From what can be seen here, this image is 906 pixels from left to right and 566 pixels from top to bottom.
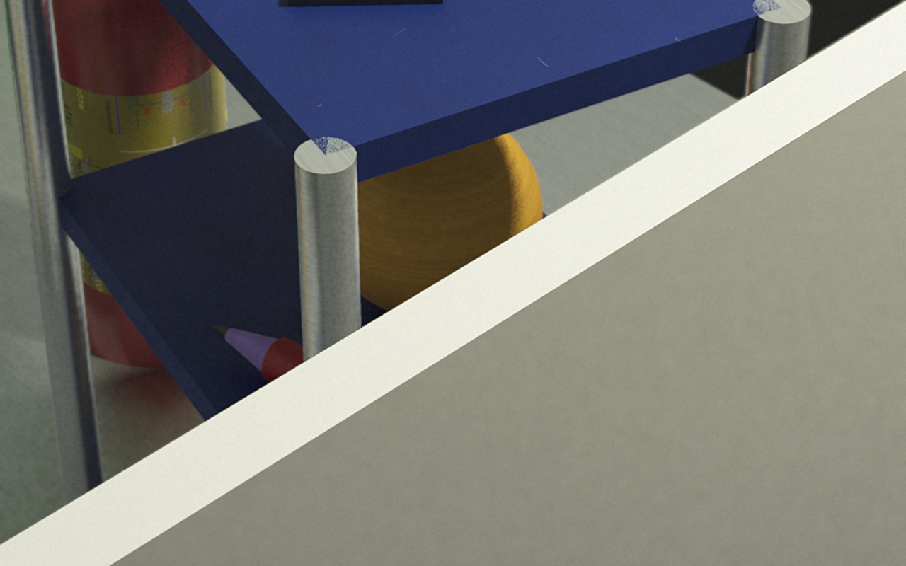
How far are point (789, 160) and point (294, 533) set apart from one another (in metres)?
0.163

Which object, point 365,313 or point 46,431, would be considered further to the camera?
point 46,431

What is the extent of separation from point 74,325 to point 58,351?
1.5cm

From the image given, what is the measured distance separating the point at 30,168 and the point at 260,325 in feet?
0.391

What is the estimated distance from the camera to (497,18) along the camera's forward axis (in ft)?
2.700

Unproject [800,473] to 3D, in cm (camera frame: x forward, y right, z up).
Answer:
(74.7, 9.6, -5.2)

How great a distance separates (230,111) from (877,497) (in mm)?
664

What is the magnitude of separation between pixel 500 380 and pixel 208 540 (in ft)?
0.283

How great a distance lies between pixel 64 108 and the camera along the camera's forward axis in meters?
1.158

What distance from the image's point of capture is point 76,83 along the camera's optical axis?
114.3 cm

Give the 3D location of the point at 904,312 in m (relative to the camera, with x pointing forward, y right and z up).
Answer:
(0.747, 0.124, -0.008)

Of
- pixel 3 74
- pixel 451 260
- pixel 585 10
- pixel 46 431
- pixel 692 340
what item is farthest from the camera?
pixel 3 74

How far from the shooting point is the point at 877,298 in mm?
731

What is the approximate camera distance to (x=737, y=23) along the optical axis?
822 millimetres

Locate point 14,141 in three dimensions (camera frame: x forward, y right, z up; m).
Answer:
(1.370, -0.221, 0.072)

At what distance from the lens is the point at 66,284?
1058mm

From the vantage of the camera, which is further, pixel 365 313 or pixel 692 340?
pixel 365 313

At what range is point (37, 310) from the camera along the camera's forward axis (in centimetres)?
126.5

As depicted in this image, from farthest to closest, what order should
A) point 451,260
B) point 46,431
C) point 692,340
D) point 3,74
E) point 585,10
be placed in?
1. point 3,74
2. point 46,431
3. point 451,260
4. point 585,10
5. point 692,340

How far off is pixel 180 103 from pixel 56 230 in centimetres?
12.8

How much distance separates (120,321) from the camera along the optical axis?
1218 mm

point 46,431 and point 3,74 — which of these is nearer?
point 46,431

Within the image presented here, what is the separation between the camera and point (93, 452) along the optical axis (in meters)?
1.116
